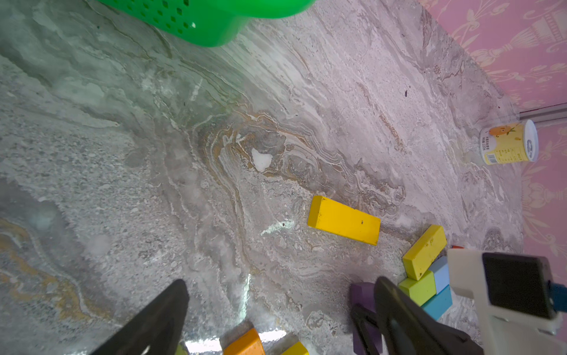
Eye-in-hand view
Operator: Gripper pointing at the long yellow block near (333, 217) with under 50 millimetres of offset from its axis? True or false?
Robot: false
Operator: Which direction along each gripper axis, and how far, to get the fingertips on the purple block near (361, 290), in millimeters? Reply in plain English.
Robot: Using the gripper's own axes, the move from the fingertips to the purple block near (361, 290) is 86 millimetres to the right, 111 millimetres down and 75 millimetres forward.
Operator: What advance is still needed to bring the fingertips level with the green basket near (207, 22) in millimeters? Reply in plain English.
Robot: Along where the gripper points, the separation between its tips and the green basket is 90 millimetres.
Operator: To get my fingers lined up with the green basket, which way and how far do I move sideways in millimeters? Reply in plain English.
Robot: In the left-right direction, the green basket is displaced from the claw by 46 millimetres to the left.
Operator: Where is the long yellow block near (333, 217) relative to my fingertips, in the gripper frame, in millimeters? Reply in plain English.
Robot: Using the gripper's own axes, the move from the fingertips to the long yellow block near (333, 217) is 53 millimetres to the right, 38 millimetres down and 97 millimetres forward.
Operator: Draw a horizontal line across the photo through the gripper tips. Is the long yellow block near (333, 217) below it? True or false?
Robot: False.
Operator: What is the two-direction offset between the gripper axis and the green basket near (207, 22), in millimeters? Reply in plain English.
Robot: The in-plane displacement from the gripper axis to the green basket near (207, 22) amounts to 46 millimetres to the left and 111 millimetres up.
